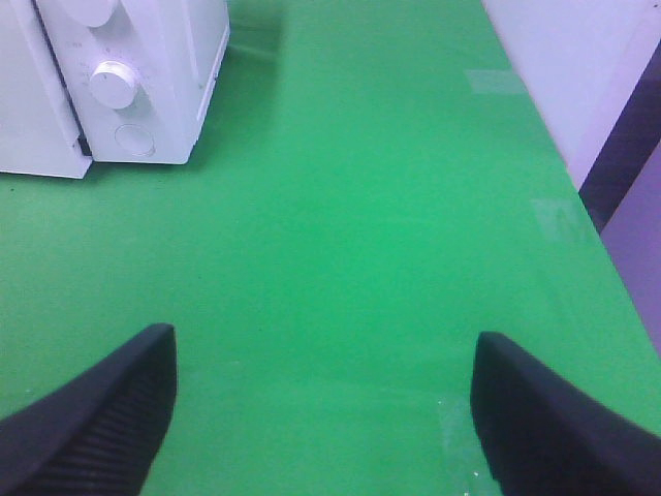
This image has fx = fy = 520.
Estimate the left/right move needed to align the gripper with the white microwave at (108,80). [inches] A rough figure will do.
7 in to the left

how far ahead of the gripper tips is the white microwave along its axis
[inches] A rough figure will do.
14 in

